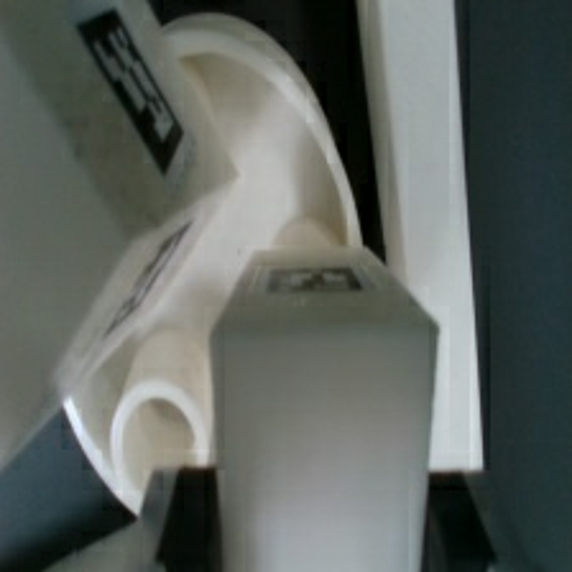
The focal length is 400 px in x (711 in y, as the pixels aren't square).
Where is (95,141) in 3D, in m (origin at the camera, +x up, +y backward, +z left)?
(0.012, -0.062, 0.030)

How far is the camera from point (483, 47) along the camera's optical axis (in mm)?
143

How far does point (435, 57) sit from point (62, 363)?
0.101m

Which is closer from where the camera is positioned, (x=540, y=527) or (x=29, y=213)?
(x=29, y=213)

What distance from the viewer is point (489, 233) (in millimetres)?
159

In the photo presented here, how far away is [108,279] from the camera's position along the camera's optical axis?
0.195 ft

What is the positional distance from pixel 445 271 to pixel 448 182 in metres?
0.017

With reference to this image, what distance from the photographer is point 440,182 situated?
122 millimetres

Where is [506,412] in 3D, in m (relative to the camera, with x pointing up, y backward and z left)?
(-0.033, -0.180, -0.096)

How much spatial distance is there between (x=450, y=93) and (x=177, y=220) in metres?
0.080

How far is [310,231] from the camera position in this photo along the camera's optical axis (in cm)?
14.3

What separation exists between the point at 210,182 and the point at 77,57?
0.037 m

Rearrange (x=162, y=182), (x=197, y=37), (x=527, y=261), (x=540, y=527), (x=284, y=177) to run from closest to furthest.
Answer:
(x=162, y=182), (x=197, y=37), (x=284, y=177), (x=527, y=261), (x=540, y=527)

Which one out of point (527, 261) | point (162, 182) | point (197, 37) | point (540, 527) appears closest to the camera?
point (162, 182)

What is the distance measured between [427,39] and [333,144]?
3.0cm

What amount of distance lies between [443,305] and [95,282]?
10.7 cm

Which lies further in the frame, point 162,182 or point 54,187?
point 162,182

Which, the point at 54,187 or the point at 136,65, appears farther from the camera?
the point at 136,65

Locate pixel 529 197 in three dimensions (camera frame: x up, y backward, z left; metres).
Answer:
(0.018, -0.157, -0.093)

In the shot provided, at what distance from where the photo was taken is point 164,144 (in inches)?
3.31

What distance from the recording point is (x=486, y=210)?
0.515 feet

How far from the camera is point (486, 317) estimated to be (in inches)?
6.60

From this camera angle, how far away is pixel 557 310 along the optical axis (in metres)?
0.169
